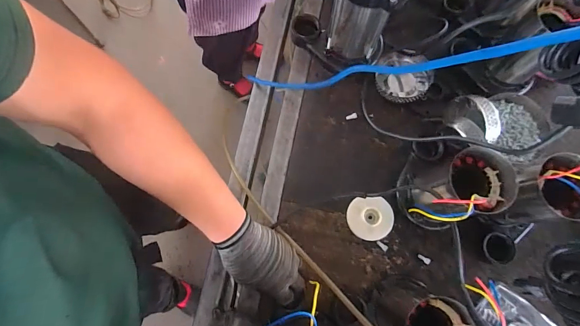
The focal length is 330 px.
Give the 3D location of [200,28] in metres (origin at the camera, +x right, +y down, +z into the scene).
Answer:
(-0.267, -0.399, 0.977)

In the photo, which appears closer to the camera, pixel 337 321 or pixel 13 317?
pixel 13 317

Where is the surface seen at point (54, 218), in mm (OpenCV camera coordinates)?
(-211, 50, 295)

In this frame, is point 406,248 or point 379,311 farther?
point 406,248

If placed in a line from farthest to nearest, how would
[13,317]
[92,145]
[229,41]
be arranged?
[229,41] > [92,145] > [13,317]

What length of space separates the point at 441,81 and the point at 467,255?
329 mm

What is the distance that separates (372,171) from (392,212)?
0.084 meters

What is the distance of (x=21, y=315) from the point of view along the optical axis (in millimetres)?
250

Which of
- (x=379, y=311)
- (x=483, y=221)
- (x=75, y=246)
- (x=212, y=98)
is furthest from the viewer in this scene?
(x=212, y=98)

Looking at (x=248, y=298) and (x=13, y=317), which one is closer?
(x=13, y=317)

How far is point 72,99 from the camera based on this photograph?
0.288m

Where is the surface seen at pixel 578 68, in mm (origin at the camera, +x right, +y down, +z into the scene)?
(280, -93, 320)

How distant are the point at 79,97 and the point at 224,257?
0.925ft

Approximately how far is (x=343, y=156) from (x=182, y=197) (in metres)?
0.327

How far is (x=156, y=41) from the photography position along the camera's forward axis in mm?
1508

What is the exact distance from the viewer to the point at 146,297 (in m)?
1.095

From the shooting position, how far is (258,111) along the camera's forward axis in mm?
641

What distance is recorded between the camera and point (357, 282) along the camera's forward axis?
569mm

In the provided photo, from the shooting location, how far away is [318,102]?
0.646 meters

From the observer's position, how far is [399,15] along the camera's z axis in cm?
69.2

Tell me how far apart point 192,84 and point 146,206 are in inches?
26.92

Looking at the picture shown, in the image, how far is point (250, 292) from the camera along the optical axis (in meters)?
0.585

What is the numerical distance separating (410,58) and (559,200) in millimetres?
347
